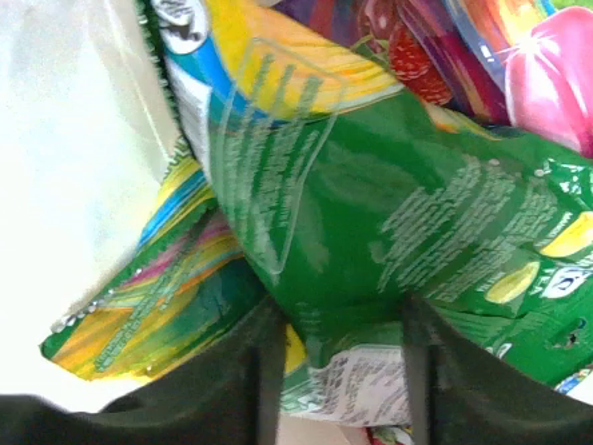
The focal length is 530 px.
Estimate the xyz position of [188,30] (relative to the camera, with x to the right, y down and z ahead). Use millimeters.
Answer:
(-17, -31, 88)

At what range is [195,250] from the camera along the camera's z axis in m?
0.129

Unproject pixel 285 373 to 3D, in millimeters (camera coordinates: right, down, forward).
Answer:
(-3, 40, 138)

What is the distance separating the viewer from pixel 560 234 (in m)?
0.126

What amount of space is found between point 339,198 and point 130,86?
80 mm

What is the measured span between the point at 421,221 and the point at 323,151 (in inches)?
1.11

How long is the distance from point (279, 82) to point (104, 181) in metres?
0.080

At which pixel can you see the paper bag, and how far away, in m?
(4, 162), 0.149 m

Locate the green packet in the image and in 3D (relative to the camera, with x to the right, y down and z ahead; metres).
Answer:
(446, 226), at (0.034, 0.001, 0.115)

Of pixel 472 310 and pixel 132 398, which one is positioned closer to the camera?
pixel 132 398

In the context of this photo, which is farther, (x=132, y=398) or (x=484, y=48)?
(x=484, y=48)

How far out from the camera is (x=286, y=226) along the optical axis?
110 millimetres

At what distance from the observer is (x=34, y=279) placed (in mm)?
157

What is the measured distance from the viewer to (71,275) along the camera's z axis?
15.8cm

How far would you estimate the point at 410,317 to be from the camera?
0.396 feet

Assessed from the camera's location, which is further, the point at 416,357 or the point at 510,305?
the point at 510,305

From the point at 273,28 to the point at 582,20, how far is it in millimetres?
74

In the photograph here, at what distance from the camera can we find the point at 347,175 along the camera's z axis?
4.11 inches

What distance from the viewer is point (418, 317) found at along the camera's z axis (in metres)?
0.116
